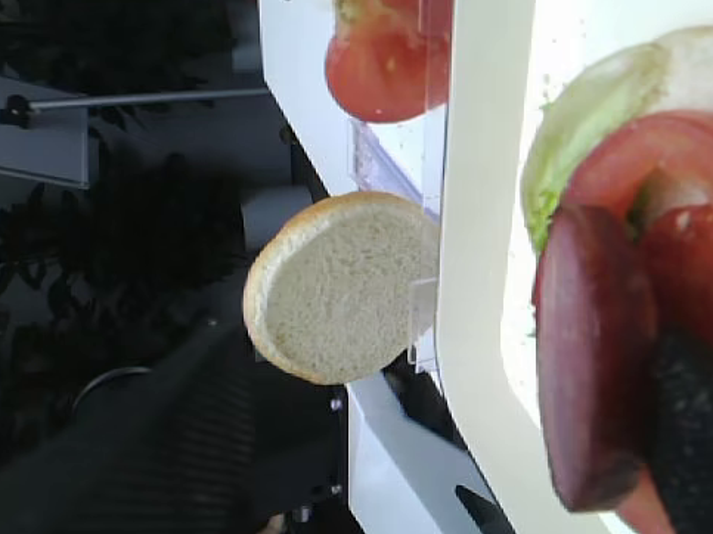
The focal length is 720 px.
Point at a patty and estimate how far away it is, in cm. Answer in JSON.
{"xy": [591, 365], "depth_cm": 11.8}
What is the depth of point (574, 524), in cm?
22.8
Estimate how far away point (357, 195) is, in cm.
28.2
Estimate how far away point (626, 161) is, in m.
0.143
